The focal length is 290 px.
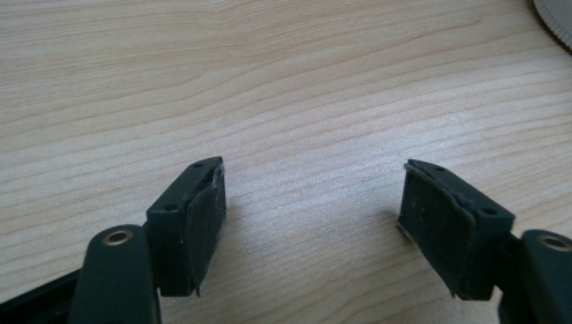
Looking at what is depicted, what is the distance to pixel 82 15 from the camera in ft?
0.540

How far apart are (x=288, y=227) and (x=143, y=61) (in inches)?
4.39

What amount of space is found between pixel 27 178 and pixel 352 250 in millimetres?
127

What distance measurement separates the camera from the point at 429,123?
5.03 inches

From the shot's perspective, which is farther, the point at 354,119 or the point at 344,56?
the point at 344,56

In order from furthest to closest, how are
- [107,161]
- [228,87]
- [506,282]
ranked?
[228,87] → [107,161] → [506,282]

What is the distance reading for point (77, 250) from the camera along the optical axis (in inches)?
3.93

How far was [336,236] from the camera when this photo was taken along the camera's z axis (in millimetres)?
103

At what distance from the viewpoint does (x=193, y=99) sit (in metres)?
0.134

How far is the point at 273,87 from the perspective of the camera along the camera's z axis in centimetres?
13.8

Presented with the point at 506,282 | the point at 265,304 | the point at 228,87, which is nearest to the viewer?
the point at 506,282

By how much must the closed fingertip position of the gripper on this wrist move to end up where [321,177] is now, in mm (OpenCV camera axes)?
(4, -2, 1)

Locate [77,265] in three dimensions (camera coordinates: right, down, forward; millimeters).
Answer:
(-70, 34, 97)

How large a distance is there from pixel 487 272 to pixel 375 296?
3.8cm

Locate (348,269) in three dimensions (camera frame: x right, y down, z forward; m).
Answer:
(0.021, 0.036, 0.097)

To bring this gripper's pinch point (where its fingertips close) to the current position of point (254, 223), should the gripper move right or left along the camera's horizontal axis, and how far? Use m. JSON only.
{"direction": "left", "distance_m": 0.021}

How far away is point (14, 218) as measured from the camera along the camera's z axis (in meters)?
0.105

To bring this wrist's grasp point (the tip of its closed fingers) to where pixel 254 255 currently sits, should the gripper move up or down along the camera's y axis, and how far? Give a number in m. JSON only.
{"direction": "down", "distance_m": 0.024}

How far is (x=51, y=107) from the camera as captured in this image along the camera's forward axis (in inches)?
5.17

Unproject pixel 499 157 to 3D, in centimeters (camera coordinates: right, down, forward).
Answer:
(8.8, -0.2, 11.9)

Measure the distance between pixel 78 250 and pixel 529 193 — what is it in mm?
166

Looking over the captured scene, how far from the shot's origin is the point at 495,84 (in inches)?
5.50

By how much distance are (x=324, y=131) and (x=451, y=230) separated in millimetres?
67

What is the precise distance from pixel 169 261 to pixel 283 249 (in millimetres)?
44

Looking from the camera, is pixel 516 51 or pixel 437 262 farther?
pixel 516 51

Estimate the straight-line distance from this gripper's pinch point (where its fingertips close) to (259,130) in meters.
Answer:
0.032
